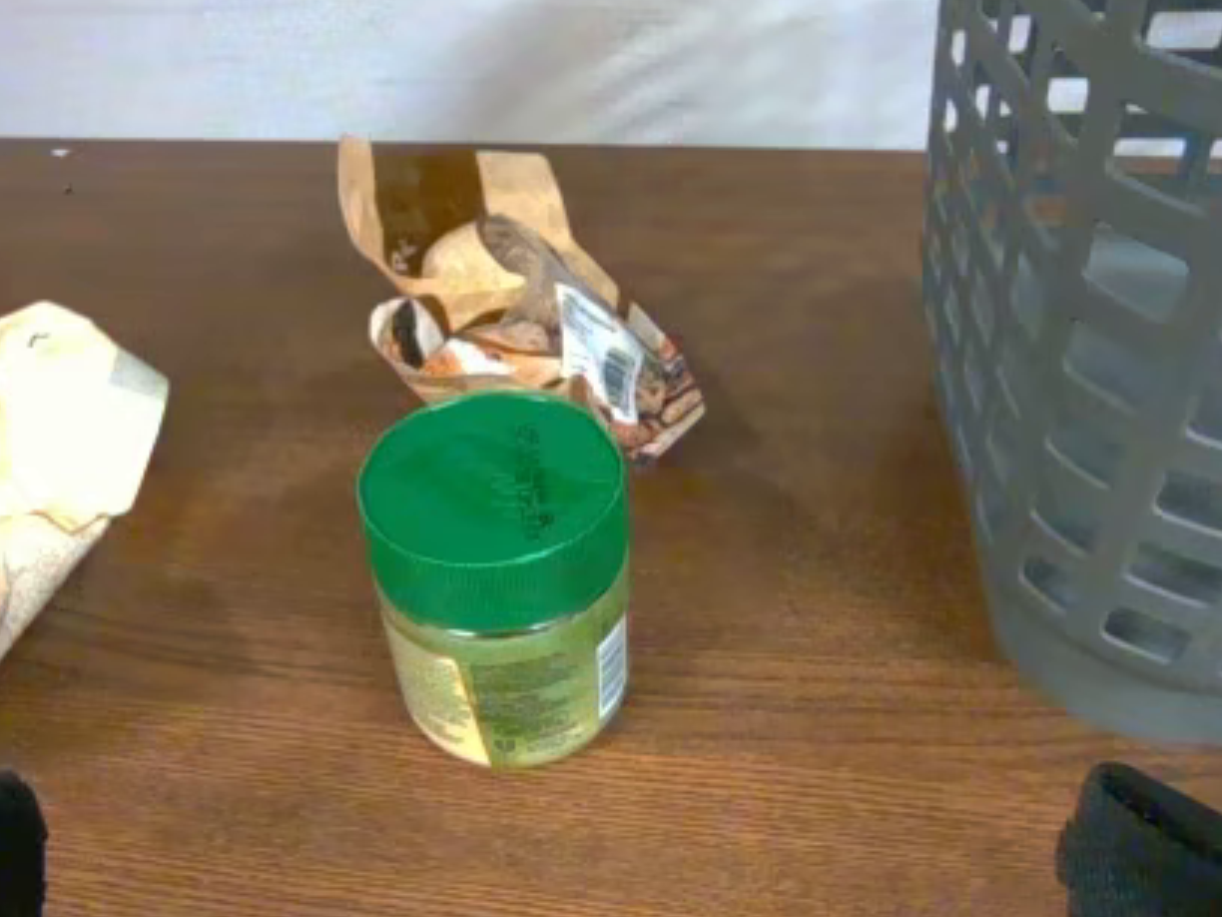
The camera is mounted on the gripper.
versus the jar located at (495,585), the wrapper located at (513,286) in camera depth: farther
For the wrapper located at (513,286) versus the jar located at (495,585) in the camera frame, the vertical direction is up.
